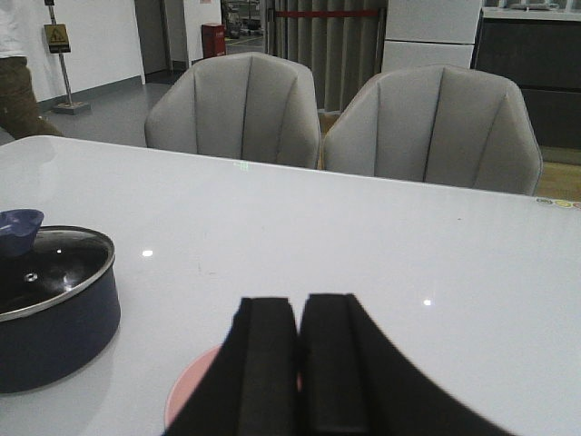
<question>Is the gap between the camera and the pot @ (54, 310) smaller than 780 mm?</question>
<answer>Yes</answer>
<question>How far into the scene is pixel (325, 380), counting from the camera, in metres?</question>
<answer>Maybe 0.085 m.</answer>
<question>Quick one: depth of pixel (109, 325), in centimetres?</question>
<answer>Its depth is about 45.0 cm.</answer>
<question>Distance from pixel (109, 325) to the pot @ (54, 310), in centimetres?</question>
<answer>I'd say 7.7 cm.</answer>
